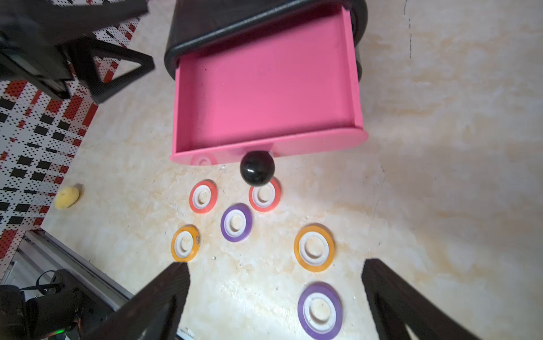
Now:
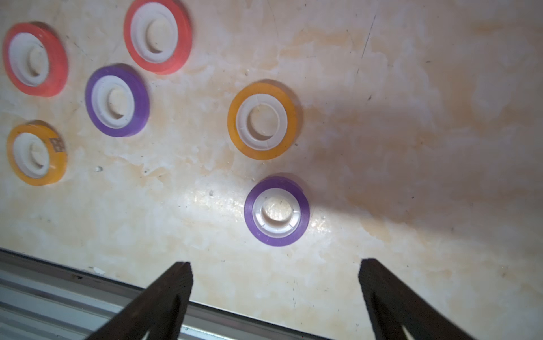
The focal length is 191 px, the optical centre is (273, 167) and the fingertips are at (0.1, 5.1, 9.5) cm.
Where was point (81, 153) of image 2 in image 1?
[207, 246]
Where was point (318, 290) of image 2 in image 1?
out of view
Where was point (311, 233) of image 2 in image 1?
[343, 335]
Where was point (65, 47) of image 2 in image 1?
[218, 192]
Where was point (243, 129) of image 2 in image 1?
[302, 249]
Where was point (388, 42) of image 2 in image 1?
[387, 214]
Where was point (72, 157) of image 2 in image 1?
[202, 248]
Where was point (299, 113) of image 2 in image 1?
[336, 246]
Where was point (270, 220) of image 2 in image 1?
[314, 317]
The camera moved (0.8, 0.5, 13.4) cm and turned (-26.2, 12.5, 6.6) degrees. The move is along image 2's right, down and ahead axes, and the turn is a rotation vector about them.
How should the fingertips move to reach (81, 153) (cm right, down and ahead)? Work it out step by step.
Same point in image 1: (207, 246)
Lens distortion: small
With the camera's turn undone = (207, 246) rotated by (26.2, -12.5, -6.6) degrees = (169, 167)
Shift in x = 169 - 81 = 88 px
Pixels from centre = 169 - 273 = -104 px
Depth = (focal length * move right - pixels from centre * move ahead) / shift = (191 * 0.8 - (-104) * 13.4) / 88 = (152.8 - (-1393.6)) / 88 = 1546.4 / 88 = 17.6 cm
Right of the camera = (x - centre x) * depth / focal length = (81 - 273) * 17.6 / 191 = -17.7 cm
Down from the camera = (y - centre y) * depth / focal length = (153 - 167) * 17.6 / 191 = -1.3 cm
From the fingertips = (right, down, depth) - fingertips = (-17.7, -1.3, 17.6) - (0.1, 5.1, 9.5) = (-17.8, -6.4, 8.1) cm
Would closing now pinch that exact spot? no
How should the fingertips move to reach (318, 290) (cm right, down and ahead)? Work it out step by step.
Same point in image 1: out of view, so can't triangulate
Depth by eye: about 17.0 cm
Right of the camera: about 4.1 cm
Down from the camera: about 10.3 cm
From the fingertips = (right, down, depth) - fingertips = (4.1, 10.3, 17.0) - (0.1, 5.1, 9.5) = (4.0, 5.2, 7.5) cm
Would closing now pinch that exact spot? no
